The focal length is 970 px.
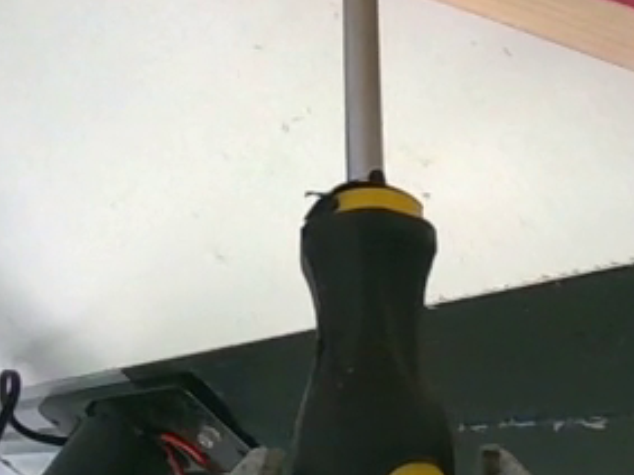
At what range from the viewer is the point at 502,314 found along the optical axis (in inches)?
12.50

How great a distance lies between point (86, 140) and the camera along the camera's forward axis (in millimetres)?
376

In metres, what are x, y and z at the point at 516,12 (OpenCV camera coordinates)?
(0.047, -0.052, 0.229)

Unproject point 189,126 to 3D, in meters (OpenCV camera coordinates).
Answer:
(-0.042, -0.036, 0.335)

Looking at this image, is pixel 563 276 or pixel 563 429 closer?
pixel 563 276

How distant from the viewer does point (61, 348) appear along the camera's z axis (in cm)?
55.1

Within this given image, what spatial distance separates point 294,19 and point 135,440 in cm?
33.7

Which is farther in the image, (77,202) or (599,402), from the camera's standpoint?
(77,202)

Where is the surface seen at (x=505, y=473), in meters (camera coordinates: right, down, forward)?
(0.026, 0.032, 0.129)

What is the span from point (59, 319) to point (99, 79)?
0.690ft

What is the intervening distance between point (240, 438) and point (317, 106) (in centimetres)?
25.2

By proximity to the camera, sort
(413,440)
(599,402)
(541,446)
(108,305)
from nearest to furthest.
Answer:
(413,440) → (599,402) → (541,446) → (108,305)

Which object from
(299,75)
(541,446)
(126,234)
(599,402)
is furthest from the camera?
(126,234)

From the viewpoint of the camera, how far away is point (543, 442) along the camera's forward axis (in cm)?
36.1

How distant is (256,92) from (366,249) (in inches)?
6.57

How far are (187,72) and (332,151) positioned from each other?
5.3cm

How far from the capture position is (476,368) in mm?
349

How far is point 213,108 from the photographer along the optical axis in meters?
0.322

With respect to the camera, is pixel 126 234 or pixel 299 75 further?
pixel 126 234

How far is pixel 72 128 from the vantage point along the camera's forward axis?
374 millimetres

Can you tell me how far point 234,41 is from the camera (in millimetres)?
293

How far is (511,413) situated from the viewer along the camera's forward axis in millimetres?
358

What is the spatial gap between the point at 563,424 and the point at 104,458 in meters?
0.290
